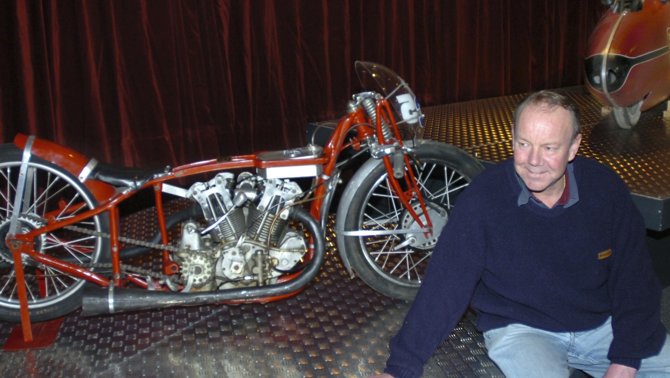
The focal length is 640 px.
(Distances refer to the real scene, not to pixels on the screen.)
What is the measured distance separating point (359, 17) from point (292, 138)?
0.80 metres

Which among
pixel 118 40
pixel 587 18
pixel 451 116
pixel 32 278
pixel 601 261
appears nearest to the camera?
pixel 601 261

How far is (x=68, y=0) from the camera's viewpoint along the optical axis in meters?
2.83

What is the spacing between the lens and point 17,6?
2684 mm

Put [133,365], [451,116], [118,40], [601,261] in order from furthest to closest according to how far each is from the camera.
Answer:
[451,116], [118,40], [133,365], [601,261]

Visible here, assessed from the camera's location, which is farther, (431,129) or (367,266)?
(431,129)

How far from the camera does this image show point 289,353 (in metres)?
1.92

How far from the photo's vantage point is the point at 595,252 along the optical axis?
1.58 m

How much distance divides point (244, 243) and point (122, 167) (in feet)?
1.52

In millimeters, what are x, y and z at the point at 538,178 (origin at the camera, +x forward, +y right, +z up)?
(1543, 489, 26)

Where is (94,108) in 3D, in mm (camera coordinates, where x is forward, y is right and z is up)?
(2959, -1109, 373)

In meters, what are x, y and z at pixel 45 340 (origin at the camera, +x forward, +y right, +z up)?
(2.02, -0.91, -0.47)

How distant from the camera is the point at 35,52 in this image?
278 cm

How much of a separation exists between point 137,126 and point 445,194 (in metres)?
1.60

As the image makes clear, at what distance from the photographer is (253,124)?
345 cm

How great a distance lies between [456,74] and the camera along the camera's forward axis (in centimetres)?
421

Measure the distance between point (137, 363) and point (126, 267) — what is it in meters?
0.31

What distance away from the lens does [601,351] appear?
1667 mm

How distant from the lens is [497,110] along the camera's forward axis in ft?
12.0

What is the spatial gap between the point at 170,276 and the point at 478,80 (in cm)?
291

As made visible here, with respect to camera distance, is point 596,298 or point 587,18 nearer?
point 596,298

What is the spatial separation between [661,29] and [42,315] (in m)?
2.59
